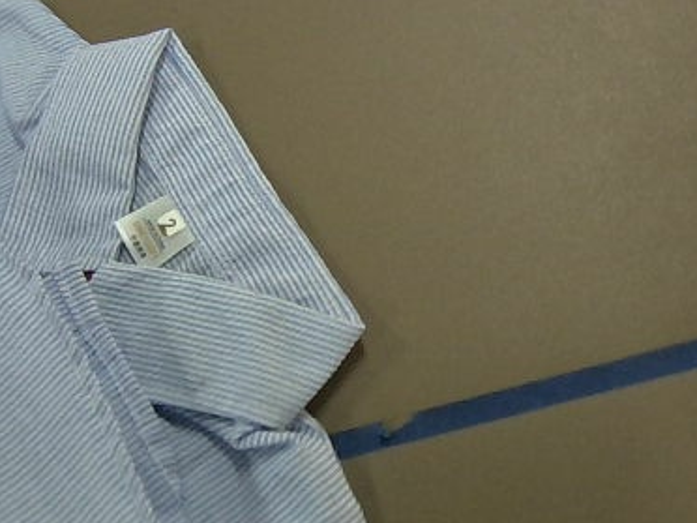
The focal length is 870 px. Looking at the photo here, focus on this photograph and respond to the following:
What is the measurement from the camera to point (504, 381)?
292 millimetres

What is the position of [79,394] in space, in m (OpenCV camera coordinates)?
(-0.093, 0.046, 0.302)

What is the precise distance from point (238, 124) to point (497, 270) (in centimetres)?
12.3

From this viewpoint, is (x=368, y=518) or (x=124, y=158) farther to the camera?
(x=124, y=158)

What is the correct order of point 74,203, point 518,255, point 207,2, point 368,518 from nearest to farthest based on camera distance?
point 368,518, point 518,255, point 74,203, point 207,2

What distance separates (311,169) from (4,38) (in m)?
0.160

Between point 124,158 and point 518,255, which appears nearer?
point 518,255

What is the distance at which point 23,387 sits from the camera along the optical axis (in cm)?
30.6

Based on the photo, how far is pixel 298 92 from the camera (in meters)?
0.355

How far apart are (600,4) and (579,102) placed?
0.044 metres

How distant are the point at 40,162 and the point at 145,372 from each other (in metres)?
0.107

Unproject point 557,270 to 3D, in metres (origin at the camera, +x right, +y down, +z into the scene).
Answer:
(0.074, 0.003, 0.303)

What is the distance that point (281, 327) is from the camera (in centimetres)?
30.3

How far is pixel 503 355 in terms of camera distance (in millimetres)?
296

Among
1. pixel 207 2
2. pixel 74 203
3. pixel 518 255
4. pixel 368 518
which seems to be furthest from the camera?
pixel 207 2

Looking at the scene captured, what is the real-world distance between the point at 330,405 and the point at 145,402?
0.210ft

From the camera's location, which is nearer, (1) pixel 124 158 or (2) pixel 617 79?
(2) pixel 617 79

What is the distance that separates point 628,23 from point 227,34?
164 millimetres

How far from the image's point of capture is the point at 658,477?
0.887 feet

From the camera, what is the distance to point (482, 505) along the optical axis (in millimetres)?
279

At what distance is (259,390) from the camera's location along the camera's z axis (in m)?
0.294

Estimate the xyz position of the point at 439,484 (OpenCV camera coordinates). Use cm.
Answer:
(3.0, 7.4, 28.4)

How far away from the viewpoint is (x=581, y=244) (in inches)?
11.98
